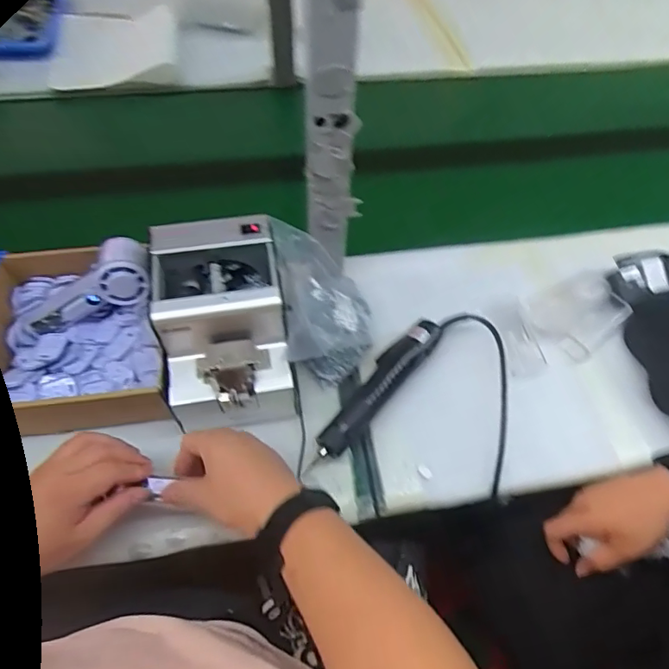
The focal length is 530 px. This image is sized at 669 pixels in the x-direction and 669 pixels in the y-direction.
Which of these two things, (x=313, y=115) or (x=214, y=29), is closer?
(x=313, y=115)

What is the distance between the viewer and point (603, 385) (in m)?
0.638

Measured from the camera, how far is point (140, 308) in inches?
24.06

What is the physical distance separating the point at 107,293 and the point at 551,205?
828 mm

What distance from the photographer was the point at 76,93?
88.9cm

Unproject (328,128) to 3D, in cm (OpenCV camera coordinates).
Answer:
(-0.5, -19.3, 49.0)

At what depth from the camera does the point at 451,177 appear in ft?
2.910

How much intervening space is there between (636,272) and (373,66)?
820 mm

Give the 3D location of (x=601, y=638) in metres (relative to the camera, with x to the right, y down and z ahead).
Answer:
(0.279, 0.317, 0.544)

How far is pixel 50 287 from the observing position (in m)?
0.639

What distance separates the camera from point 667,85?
100.8 cm

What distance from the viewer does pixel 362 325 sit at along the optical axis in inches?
25.41

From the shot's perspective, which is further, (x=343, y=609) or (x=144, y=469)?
(x=144, y=469)

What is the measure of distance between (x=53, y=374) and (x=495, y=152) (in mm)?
722

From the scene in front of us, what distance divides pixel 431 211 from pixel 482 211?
0.101 meters

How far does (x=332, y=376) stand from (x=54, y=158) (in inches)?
27.71

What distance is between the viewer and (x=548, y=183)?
950 millimetres

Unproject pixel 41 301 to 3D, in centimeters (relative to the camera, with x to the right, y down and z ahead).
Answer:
(-34.5, -3.9, 63.6)

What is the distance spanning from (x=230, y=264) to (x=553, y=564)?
1.591 feet

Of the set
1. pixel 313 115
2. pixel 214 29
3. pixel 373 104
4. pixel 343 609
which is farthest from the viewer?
pixel 214 29

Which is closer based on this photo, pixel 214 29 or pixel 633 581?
pixel 633 581

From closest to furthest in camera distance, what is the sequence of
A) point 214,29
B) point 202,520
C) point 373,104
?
point 202,520, point 373,104, point 214,29

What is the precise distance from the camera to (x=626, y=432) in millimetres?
615
